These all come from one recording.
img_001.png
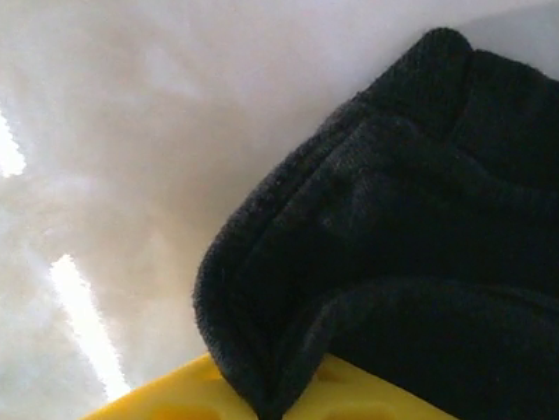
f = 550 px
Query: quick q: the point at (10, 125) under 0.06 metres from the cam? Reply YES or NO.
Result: NO
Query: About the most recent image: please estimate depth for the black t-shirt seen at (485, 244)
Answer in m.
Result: 0.106 metres
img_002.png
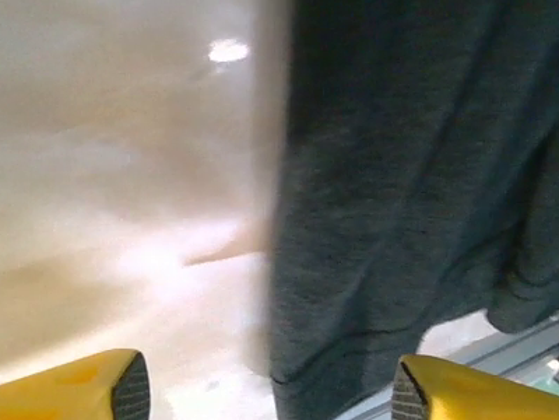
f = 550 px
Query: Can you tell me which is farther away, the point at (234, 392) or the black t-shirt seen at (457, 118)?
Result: the point at (234, 392)
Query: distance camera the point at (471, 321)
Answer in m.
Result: 0.211 metres
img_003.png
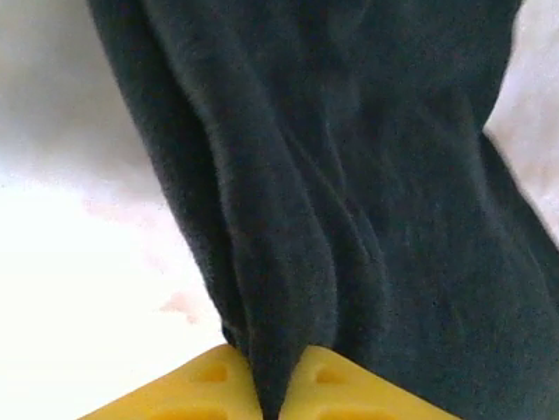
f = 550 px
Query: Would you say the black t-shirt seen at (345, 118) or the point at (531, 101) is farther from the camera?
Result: the point at (531, 101)
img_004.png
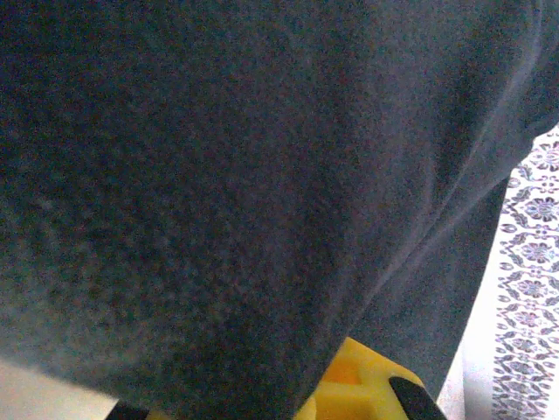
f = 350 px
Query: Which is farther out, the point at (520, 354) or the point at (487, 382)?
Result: the point at (487, 382)
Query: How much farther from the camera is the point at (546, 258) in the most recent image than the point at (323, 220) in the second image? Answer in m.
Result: 0.250 metres
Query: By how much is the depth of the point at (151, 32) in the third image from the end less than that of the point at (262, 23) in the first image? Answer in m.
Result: 0.023 metres
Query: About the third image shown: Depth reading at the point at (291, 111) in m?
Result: 0.202 metres
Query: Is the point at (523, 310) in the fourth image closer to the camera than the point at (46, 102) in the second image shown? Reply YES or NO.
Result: NO
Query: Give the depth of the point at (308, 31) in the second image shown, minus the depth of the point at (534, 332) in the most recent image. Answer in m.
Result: -0.351 metres
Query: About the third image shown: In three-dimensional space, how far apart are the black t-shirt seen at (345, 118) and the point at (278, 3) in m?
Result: 0.055 metres
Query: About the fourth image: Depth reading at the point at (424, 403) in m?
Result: 0.056 metres
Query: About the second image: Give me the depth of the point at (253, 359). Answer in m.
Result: 0.143 metres
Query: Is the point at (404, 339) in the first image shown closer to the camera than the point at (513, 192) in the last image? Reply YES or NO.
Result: YES
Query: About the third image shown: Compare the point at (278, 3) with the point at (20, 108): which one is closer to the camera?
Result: the point at (20, 108)
